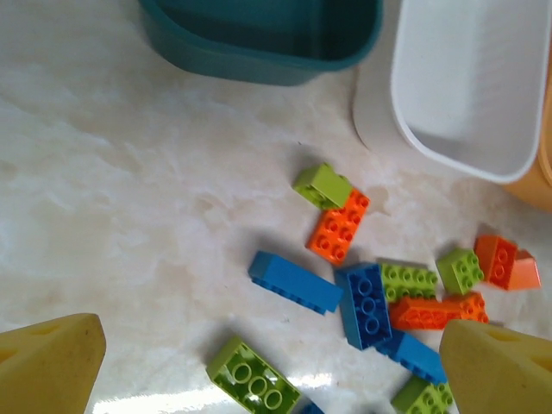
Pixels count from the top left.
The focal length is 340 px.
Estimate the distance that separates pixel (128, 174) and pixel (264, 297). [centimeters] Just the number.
13.3
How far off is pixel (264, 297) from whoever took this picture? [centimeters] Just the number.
26.1
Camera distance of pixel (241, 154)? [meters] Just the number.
0.258
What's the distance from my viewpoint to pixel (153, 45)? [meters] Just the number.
0.234
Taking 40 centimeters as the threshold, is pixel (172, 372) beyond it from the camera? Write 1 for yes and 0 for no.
0
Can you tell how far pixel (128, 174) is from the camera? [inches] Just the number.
9.0
